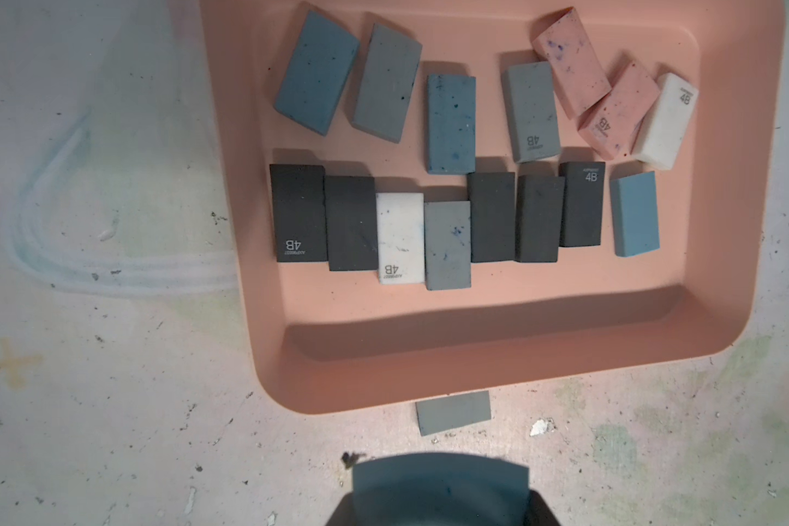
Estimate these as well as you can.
If the two objects switched spots, which would shift right in the camera's view, the large blue eraser near (327,48) or the pale blue eraser near (450,89)? Return JSON.
Answer: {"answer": "the large blue eraser"}
If x runs from the photo's left edge rightward, is the pale blue eraser near (450,89)'s x minus the large blue eraser near (327,48)'s x negative? Return JSON.
Answer: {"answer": "no"}
